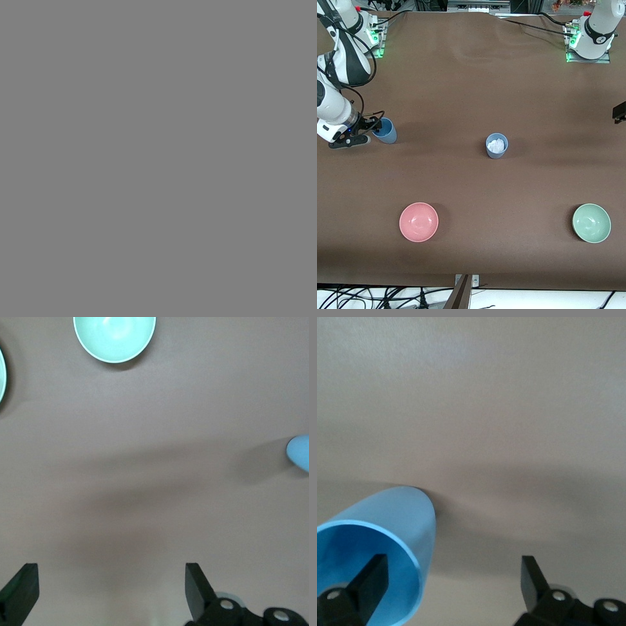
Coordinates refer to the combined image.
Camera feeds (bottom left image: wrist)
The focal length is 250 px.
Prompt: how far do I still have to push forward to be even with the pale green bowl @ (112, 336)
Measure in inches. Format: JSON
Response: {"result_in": 12.3}

